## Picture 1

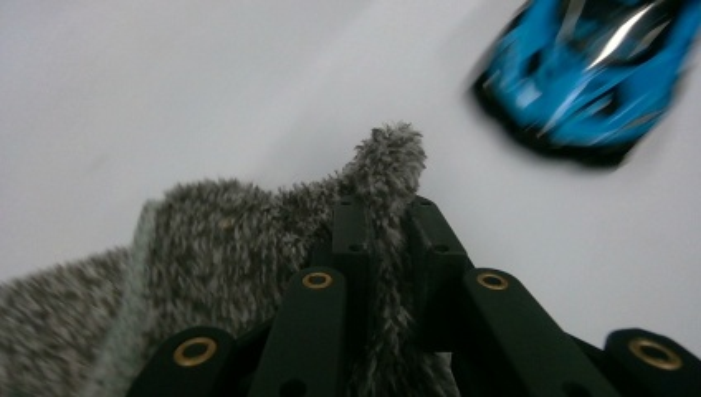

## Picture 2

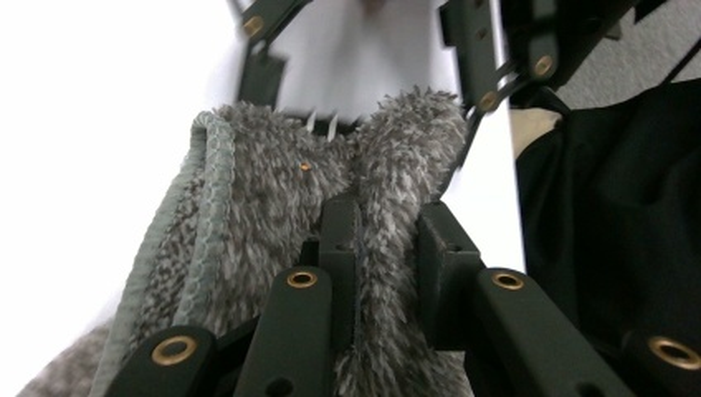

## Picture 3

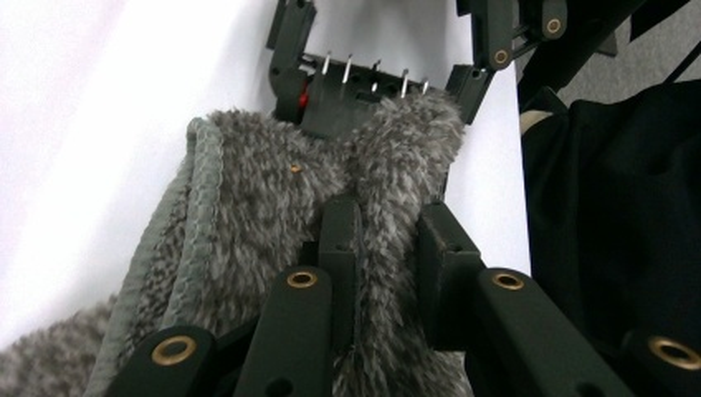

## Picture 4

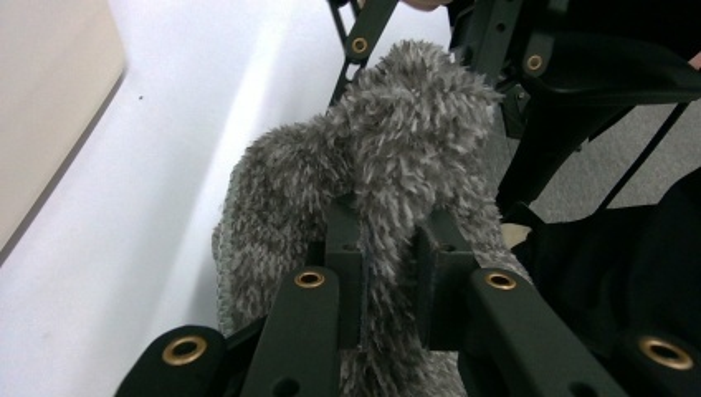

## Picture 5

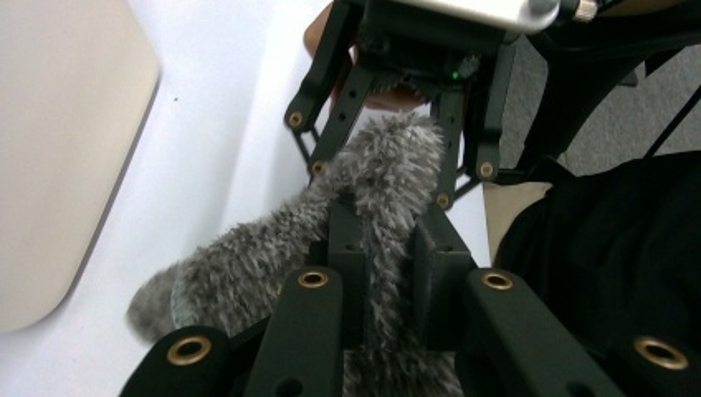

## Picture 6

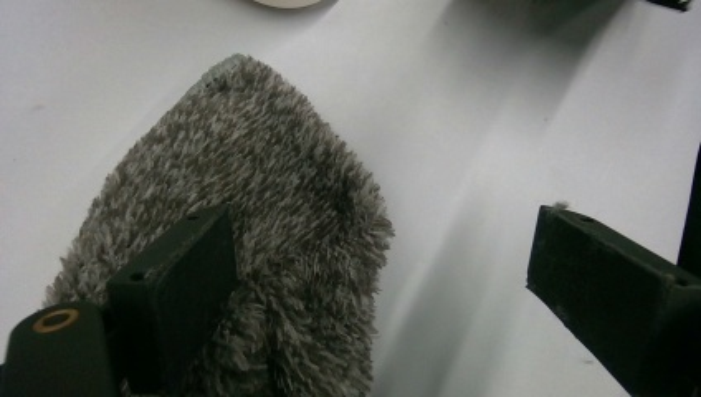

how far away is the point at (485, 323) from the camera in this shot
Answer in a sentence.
It's about 12.9 centimeters away.
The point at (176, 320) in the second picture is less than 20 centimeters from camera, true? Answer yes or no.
Yes.
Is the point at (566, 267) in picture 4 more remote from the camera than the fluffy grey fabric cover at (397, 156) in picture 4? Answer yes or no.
Yes.
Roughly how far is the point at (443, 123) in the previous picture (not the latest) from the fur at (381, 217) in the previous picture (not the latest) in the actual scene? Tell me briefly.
Approximately 7.4 centimeters.
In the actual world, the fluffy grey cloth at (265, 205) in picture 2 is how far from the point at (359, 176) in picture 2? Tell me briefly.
Looks like 3.0 centimeters.
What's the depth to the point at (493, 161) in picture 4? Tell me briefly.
Looks like 120.8 centimeters.
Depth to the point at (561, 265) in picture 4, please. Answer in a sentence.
It's roughly 34.5 centimeters from the lens.
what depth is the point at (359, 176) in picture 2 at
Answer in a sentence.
It's roughly 11.1 centimeters from the lens.
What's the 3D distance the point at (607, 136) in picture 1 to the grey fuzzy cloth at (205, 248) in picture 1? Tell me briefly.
Somewhere around 15.2 centimeters.
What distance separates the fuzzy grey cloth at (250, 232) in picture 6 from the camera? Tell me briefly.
Roughly 12.4 centimeters.
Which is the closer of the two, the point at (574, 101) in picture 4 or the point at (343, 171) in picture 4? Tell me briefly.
The point at (343, 171) in picture 4.
